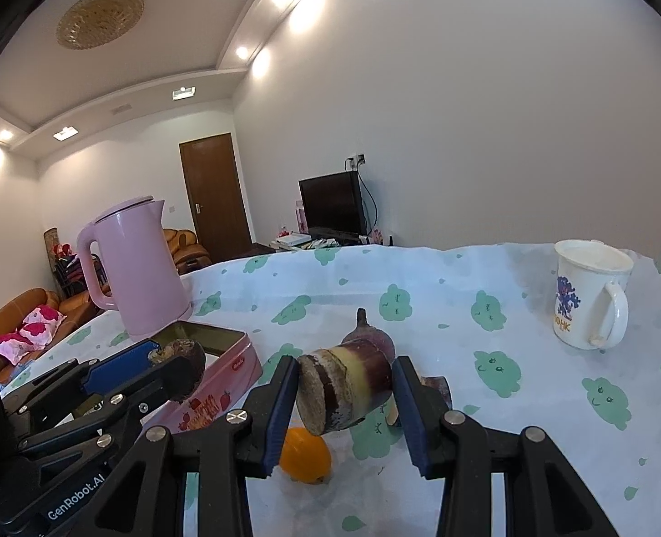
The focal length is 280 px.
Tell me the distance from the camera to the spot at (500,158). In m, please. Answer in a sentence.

The spot at (500,158) sits 1.02 m from the camera.

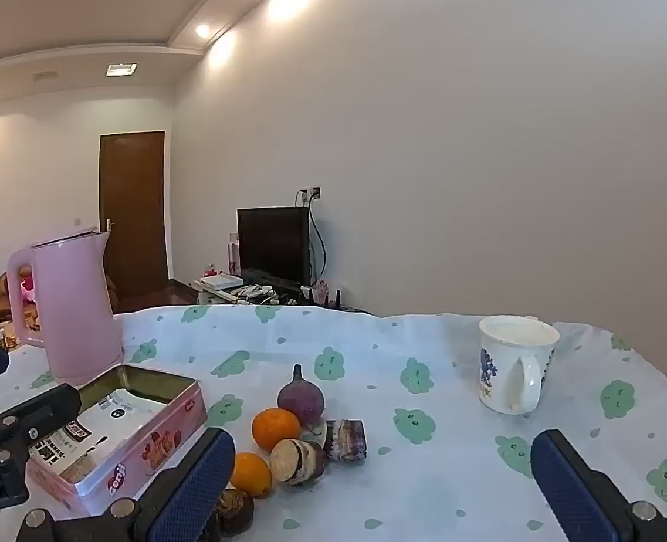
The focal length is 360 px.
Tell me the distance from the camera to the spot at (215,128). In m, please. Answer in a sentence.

The spot at (215,128) sits 3.00 m from the camera.

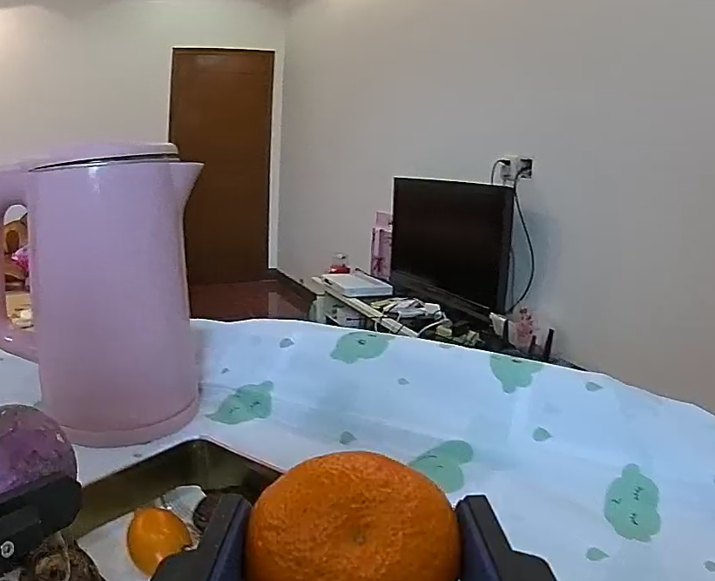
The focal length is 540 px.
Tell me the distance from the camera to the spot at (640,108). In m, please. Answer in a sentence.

The spot at (640,108) sits 1.34 m from the camera.

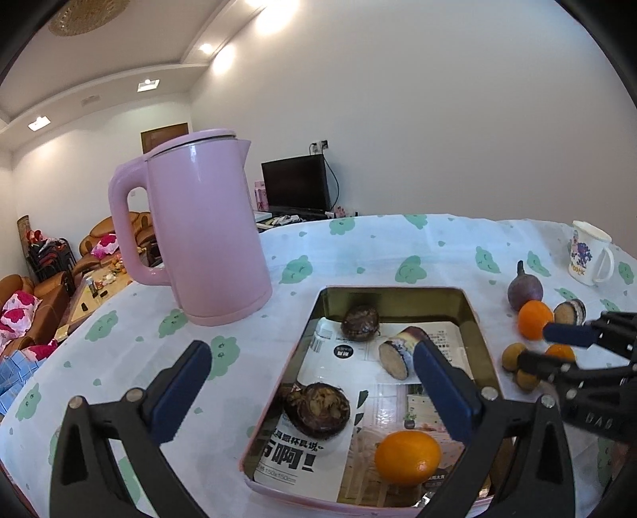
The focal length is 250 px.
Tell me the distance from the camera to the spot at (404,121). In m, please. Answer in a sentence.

The spot at (404,121) sits 1.18 m from the camera.

